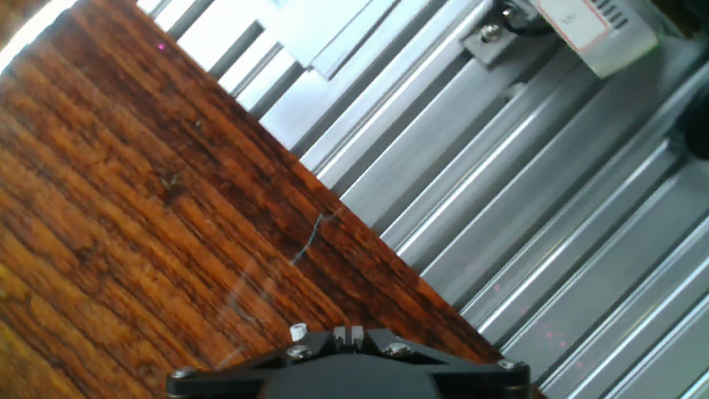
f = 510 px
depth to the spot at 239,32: 36 centimeters.
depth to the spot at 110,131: 37 centimeters.
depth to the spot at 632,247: 36 centimeters.
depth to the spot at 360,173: 36 centimeters.
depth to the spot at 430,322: 36 centimeters.
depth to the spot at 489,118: 36 centimeters.
